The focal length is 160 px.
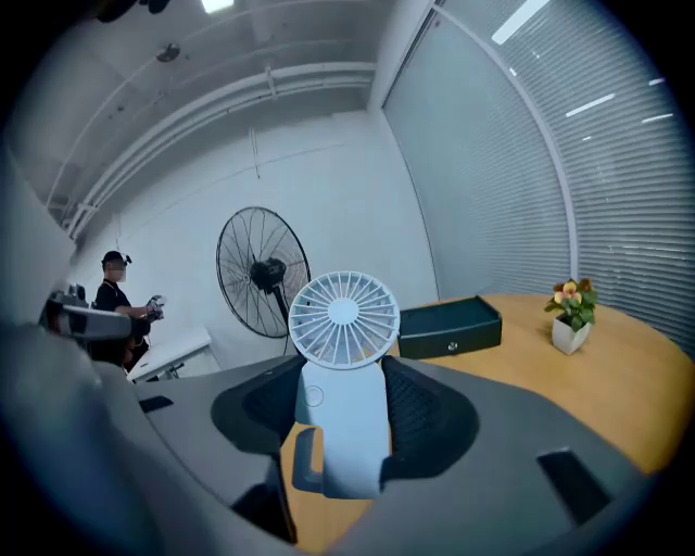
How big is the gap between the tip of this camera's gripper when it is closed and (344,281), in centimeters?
5.0

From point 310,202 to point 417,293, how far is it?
1.431 m

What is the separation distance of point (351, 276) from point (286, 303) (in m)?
1.010

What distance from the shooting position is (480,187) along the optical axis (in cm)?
73.3

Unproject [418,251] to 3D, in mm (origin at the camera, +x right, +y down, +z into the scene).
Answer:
(759, -260, 1588)

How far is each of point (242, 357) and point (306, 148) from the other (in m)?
2.409

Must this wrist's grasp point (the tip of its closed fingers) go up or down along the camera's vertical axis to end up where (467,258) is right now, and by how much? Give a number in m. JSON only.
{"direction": "up", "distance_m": 0.181}

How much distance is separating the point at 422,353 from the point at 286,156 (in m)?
2.003

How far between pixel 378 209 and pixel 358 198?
22.3 centimetres

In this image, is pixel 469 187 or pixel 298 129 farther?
pixel 298 129

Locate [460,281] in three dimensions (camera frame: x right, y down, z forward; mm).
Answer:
(930, 41, 1152)

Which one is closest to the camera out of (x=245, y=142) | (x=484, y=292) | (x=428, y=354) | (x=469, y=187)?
(x=428, y=354)

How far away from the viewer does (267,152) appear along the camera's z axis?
56.63 inches

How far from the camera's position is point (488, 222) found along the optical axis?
30.34 inches

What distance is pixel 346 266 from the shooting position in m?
1.567

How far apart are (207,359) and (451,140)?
87.21 inches

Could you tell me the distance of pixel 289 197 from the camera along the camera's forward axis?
58.71 inches

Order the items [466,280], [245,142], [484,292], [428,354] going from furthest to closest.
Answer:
[245,142], [466,280], [484,292], [428,354]

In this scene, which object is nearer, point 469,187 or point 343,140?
point 469,187

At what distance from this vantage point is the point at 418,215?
58.05 inches

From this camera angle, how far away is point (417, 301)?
163.3cm

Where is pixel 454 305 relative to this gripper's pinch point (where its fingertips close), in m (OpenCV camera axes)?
(0.327, 0.032, 0.317)

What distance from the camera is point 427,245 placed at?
1.481 metres

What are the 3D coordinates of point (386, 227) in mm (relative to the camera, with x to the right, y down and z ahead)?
(411, -489, 1566)

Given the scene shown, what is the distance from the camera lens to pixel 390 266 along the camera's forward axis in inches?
62.70

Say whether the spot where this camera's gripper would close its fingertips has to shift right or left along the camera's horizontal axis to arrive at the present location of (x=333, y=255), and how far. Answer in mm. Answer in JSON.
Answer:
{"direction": "left", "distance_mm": 96}

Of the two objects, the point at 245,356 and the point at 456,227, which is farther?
the point at 245,356
